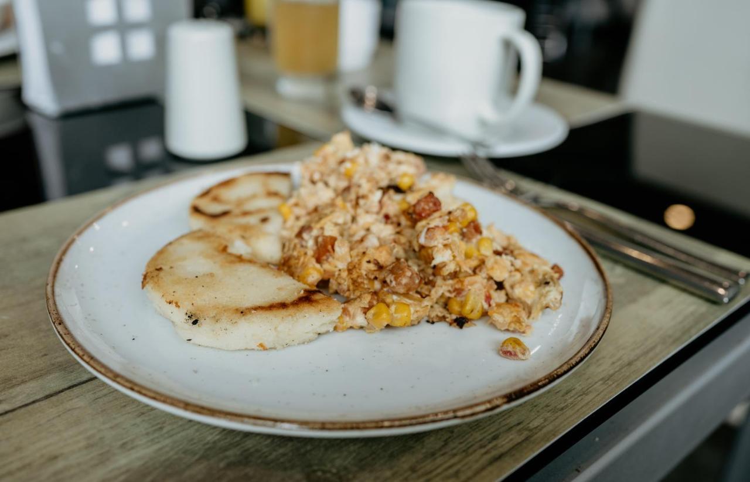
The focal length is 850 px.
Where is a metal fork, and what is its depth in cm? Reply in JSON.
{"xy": [626, 248], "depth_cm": 43.5}
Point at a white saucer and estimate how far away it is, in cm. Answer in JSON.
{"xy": [433, 143], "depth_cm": 55.4}
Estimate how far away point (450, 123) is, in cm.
58.6
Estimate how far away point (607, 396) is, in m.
0.34
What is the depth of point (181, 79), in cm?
53.4
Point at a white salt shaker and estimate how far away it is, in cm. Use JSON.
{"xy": [203, 91], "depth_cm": 53.5}
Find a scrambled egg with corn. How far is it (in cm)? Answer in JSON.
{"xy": [405, 245], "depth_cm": 39.1}
